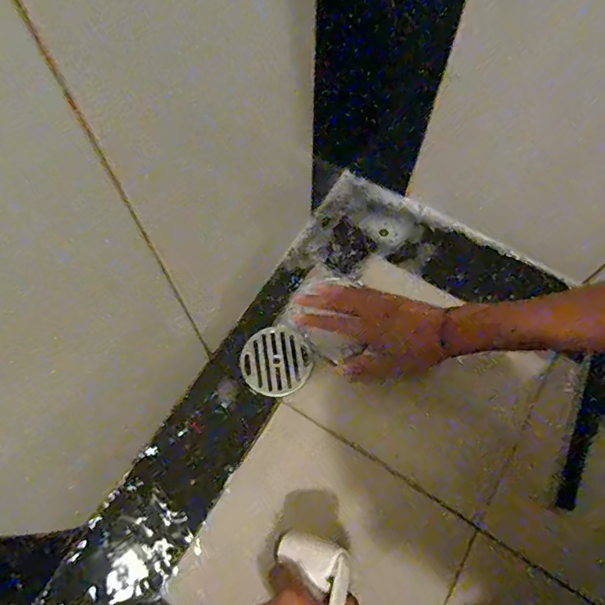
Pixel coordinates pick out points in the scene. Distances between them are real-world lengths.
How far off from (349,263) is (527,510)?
1.218 ft

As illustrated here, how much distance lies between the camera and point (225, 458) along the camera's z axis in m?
0.56

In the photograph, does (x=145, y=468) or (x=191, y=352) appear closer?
(x=145, y=468)

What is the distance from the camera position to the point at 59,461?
47.2cm

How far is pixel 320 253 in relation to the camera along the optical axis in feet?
2.23

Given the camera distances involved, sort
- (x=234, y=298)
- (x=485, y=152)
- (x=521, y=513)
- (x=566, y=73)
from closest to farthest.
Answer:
(x=566, y=73) < (x=521, y=513) < (x=485, y=152) < (x=234, y=298)

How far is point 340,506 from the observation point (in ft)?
1.78

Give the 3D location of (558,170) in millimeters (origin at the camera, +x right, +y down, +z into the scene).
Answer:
(297, -153, 553)

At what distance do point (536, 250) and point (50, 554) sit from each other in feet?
2.15

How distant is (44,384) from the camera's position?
495mm

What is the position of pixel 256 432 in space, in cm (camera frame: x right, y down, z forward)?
(-5.6, 15.7, 57.7)

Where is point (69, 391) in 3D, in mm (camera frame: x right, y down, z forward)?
(-250, 95, 511)

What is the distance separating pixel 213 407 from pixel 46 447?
186mm

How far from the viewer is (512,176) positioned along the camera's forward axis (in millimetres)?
593

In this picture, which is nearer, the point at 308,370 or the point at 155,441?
the point at 155,441

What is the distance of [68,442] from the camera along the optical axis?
1.598ft

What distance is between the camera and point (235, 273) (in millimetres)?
660

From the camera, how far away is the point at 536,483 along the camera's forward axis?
51.4 cm

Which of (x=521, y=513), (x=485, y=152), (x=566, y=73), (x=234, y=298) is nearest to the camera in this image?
(x=566, y=73)

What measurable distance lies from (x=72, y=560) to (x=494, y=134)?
2.060 ft

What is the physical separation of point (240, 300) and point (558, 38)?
1.494 feet

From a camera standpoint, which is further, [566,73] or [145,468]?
[145,468]

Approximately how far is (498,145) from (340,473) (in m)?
0.43
